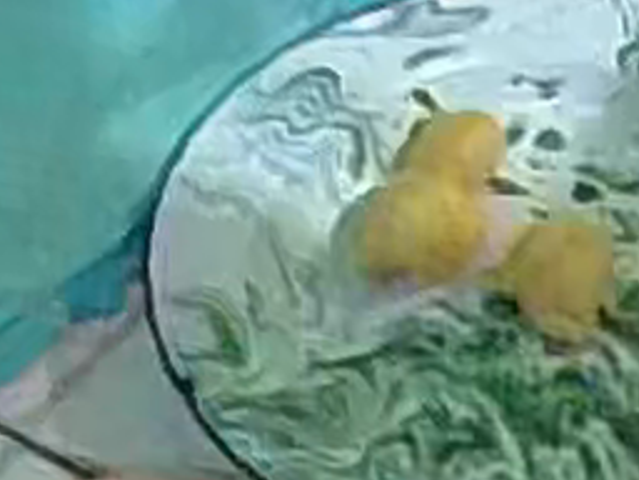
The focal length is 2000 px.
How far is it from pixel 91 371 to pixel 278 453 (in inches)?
3.22

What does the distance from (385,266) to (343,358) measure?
30 mm

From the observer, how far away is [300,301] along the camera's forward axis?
57.0 centimetres

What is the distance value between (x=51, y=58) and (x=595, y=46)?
17.0cm

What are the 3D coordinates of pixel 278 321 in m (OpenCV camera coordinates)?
(-0.012, 0.023, 0.561)

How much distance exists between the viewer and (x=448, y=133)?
60.4 centimetres

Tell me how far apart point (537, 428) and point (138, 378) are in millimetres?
114

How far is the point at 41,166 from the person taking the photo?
55.1cm

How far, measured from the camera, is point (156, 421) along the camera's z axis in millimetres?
562

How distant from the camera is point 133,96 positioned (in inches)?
21.99

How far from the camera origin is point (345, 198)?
595 millimetres

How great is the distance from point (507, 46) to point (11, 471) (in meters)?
0.197

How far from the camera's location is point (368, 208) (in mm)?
569

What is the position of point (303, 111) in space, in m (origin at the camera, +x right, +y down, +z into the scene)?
(-0.005, -0.038, 0.593)

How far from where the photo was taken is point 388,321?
563mm

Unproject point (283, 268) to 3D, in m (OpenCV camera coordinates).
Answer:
(-0.010, 0.008, 0.570)

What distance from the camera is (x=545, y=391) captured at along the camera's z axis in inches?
21.25

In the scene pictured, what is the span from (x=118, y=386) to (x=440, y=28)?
5.82 inches
